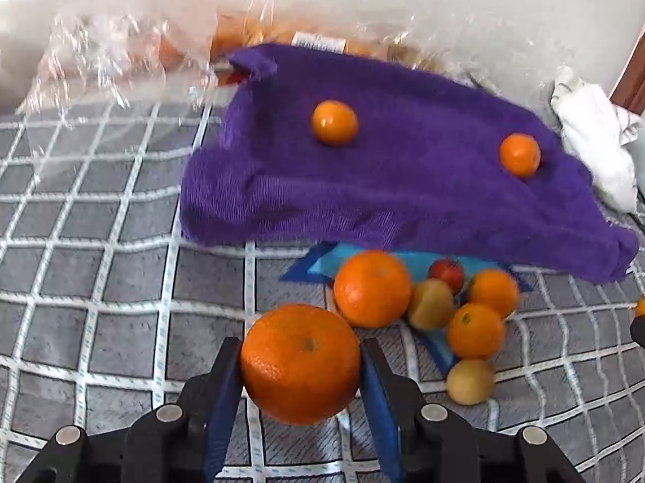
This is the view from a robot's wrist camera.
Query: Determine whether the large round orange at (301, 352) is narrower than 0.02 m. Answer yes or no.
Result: no
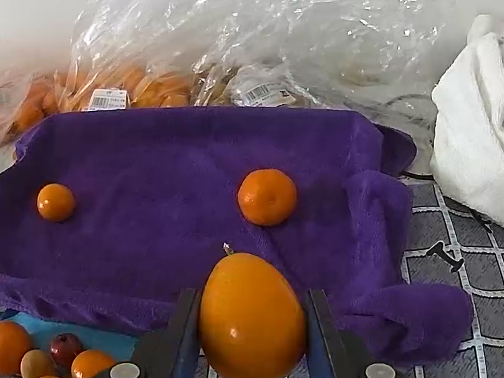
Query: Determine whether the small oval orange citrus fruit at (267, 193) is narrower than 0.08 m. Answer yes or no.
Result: yes
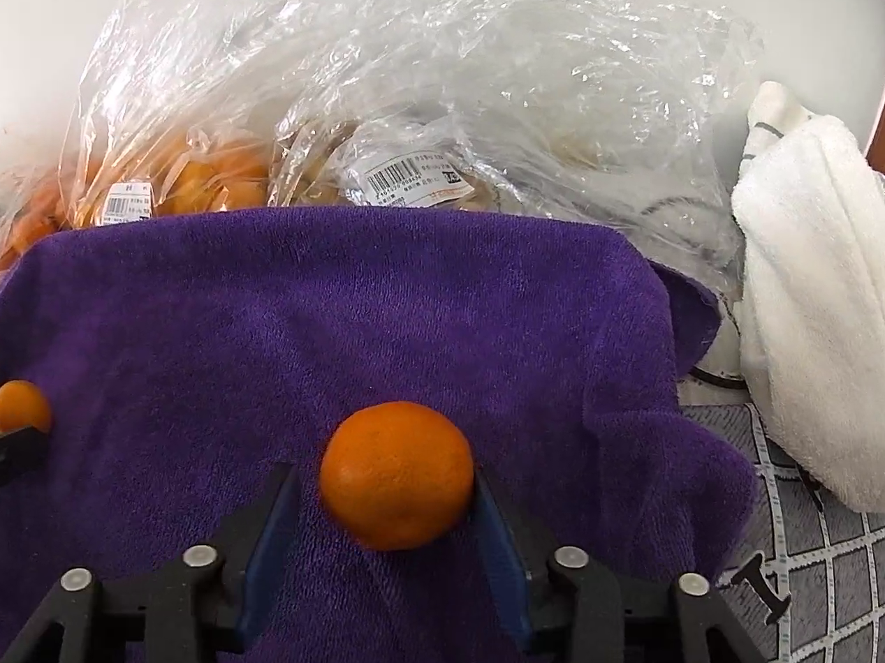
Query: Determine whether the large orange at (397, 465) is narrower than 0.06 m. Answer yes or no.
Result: yes
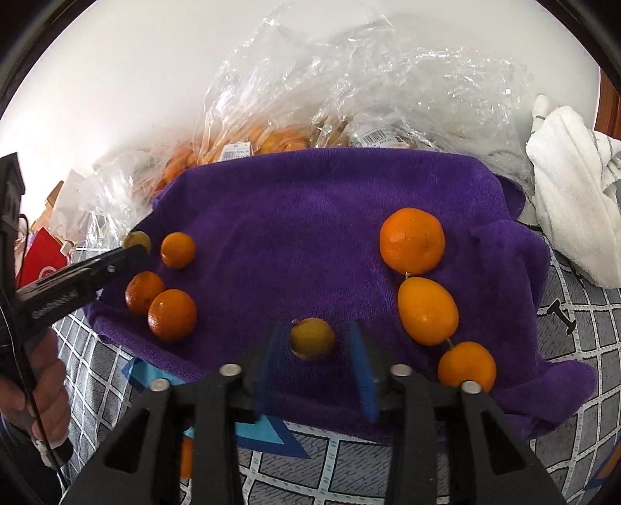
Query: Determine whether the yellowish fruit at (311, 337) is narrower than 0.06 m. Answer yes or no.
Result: yes
